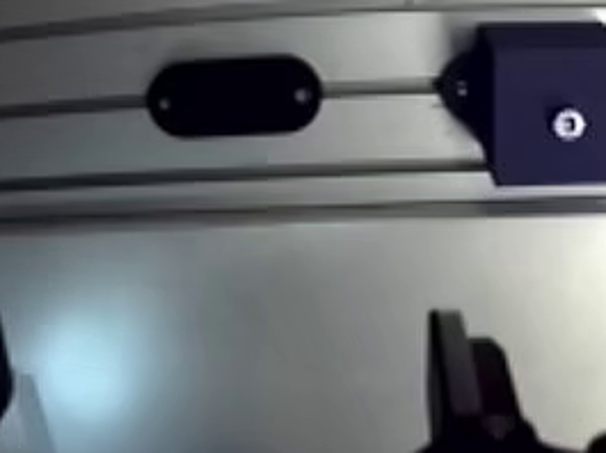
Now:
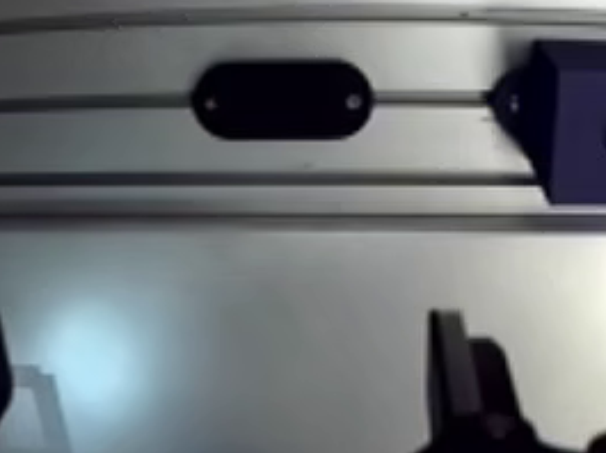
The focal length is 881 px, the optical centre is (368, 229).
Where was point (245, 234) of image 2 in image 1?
[208, 230]
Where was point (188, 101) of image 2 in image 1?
[144, 102]
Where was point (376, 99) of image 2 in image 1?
[325, 91]
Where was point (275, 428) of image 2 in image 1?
[251, 423]
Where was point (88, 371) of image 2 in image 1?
[71, 374]
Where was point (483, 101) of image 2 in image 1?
[432, 88]
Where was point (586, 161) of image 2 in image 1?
[528, 141]
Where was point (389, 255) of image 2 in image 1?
[350, 245]
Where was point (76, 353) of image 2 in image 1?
[57, 356]
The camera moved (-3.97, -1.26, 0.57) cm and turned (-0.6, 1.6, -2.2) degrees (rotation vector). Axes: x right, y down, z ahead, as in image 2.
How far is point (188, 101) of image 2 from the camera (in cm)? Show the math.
Same point in image 1: (144, 102)
Lens distortion: too large to triangulate
Estimated depth ~ 51.4 cm
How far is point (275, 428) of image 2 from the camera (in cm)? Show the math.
Same point in image 1: (251, 423)
Lens distortion: small
With the camera's turn undone = (251, 423) rotated by (0.6, -1.6, 2.2) degrees = (219, 409)
Parallax in x = 219 - 275 = -56 px
Pixels from centre = 219 - 368 = -149 px
Depth = (focal length * move right - pixels from centre * move ahead) / parallax = (881 * (-3.97) - (-149) * 0.57) / (-56) = (-3497.57 - (-84.93)) / (-56) = -3412.64 / (-56) = 60.9 cm
